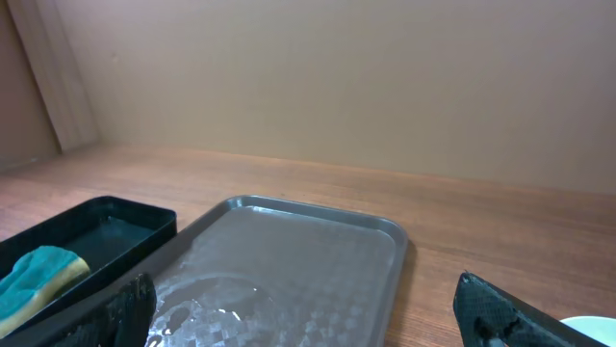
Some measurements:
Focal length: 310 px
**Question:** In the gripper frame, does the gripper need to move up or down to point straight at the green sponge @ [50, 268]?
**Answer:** For pointing at the green sponge @ [50, 268], the required vertical shift in the gripper's frame is down.

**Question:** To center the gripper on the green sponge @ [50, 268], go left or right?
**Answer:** The side of the gripper that the green sponge @ [50, 268] is on is the left.

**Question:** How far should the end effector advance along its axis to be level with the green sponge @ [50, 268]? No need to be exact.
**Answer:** Along the tool axis, the green sponge @ [50, 268] sits beyond the tool tip by 0.21 m.

